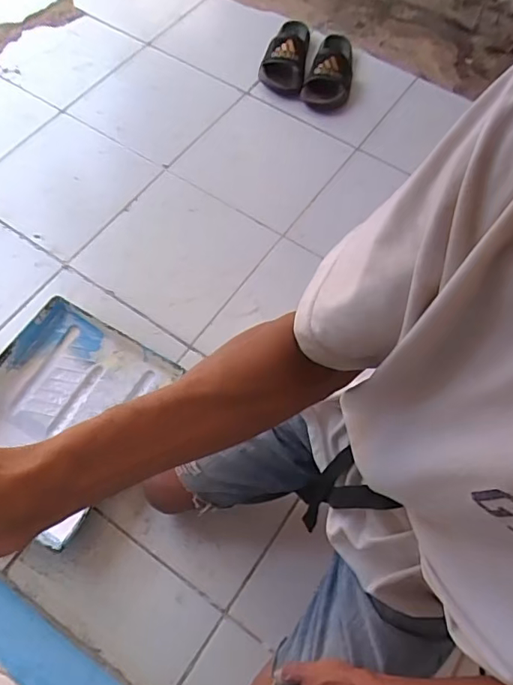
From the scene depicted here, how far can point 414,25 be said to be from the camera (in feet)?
4.555

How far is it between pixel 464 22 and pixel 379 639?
150.5cm

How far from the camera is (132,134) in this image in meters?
1.260

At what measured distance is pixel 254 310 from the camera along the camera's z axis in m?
0.976

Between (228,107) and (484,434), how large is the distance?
46.02 inches

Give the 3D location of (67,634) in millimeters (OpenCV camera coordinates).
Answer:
(-283, 437, 744)

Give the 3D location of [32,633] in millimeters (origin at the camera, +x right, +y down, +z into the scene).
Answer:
(-301, 392, 669)

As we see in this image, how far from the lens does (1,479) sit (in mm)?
244

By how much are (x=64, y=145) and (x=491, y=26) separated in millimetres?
1147

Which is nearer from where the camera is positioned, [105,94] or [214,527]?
[214,527]

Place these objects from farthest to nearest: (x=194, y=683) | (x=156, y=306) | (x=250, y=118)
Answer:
(x=250, y=118), (x=156, y=306), (x=194, y=683)

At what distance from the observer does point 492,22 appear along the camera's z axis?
52.47 inches

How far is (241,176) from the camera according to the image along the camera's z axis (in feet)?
3.853

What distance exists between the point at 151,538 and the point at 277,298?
1.606 ft

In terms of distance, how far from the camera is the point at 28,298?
0.997 m

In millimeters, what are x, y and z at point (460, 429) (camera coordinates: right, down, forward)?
(120, 51, 295)

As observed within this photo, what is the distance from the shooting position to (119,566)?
2.587ft

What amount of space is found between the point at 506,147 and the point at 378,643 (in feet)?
1.771

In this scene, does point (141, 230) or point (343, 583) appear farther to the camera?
point (141, 230)

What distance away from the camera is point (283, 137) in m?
1.184

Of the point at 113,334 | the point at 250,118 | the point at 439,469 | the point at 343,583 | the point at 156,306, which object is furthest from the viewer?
the point at 250,118

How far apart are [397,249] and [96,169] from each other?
106.7 centimetres

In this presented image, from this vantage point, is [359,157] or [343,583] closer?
[343,583]
